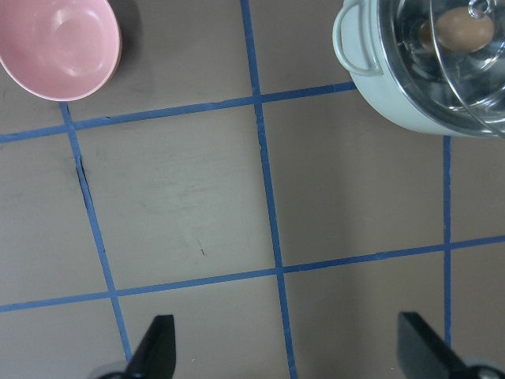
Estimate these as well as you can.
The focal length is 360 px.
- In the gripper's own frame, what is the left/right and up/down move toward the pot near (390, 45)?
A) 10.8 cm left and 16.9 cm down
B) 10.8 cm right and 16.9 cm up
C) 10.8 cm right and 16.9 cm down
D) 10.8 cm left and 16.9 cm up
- B
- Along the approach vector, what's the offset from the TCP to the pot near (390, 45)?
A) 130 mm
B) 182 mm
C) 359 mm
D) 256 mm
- B
